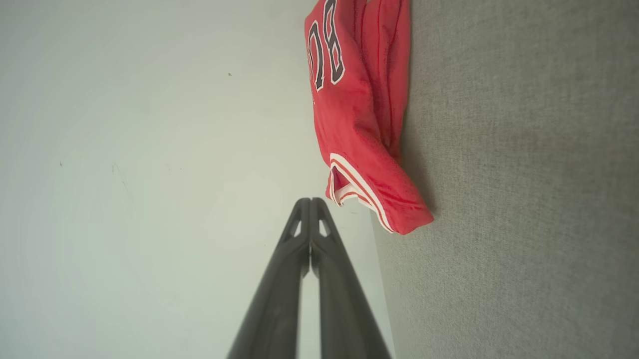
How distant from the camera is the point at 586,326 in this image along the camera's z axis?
0.108 metres
